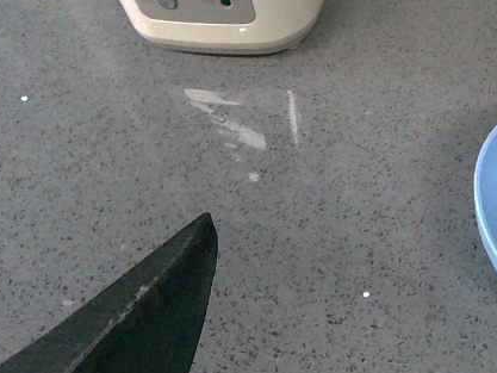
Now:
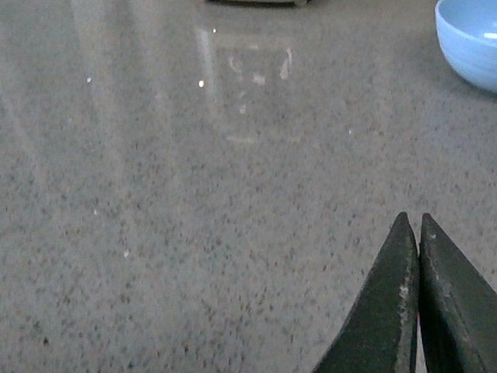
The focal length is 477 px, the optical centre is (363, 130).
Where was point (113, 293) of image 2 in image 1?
out of view
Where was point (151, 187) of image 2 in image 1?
out of view
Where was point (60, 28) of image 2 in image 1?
out of view
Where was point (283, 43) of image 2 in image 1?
[255, 149]
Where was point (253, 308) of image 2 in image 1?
out of view
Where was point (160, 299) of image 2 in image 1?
out of view
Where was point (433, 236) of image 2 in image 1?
on the gripper
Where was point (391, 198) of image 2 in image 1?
out of view
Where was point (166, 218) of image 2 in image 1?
out of view
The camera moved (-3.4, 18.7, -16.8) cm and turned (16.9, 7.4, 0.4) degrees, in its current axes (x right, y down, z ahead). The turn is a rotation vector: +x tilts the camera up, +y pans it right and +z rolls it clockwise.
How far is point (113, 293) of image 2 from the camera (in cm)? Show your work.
In image 1: out of view, so can't triangulate
Depth by eye: about 21.7 cm
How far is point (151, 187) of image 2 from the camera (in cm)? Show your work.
In image 1: out of view, so can't triangulate
Depth by eye: about 27.9 cm
